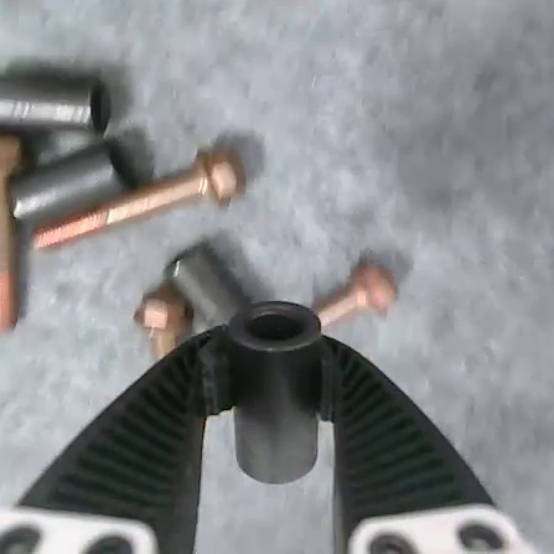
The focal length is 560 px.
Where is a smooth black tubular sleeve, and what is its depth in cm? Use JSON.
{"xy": [5, 101], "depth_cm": 16.5}
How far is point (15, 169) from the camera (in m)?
0.18
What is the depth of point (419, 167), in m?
0.19
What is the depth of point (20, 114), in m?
0.17
